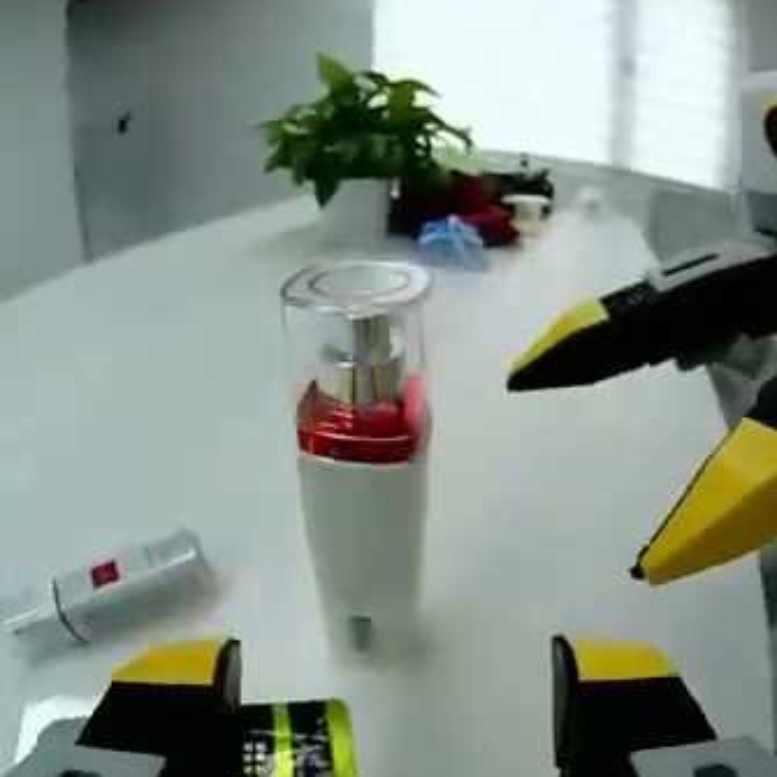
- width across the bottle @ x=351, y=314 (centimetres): 3.8
